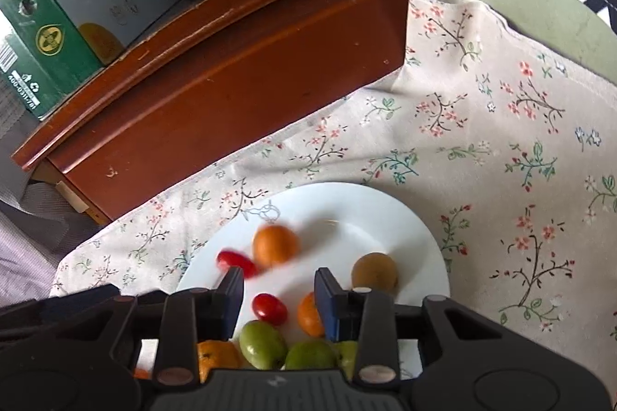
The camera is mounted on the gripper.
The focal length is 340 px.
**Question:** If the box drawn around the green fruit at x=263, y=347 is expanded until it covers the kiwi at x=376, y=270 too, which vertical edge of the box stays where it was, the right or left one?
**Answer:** left

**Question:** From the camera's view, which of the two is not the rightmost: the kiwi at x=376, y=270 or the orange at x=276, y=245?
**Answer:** the orange

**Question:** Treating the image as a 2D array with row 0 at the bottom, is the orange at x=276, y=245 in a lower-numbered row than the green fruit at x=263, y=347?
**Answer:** no

